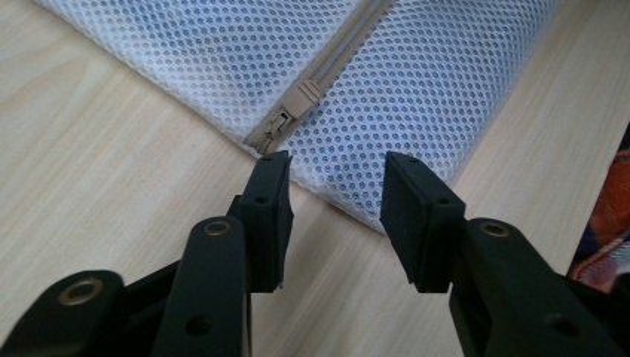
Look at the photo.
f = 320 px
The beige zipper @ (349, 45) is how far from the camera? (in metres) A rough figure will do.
Roughly 0.16 metres from the viewpoint.
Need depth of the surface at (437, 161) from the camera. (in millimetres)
The camera is 152 millimetres from the surface at (437, 161).
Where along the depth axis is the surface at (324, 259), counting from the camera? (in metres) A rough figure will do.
That's 0.14 metres.
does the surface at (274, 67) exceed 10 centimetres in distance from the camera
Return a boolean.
true
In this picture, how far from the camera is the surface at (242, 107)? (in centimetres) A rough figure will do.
The surface at (242, 107) sits about 15 centimetres away.
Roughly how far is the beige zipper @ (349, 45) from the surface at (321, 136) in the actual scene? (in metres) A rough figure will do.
Approximately 0.05 metres.
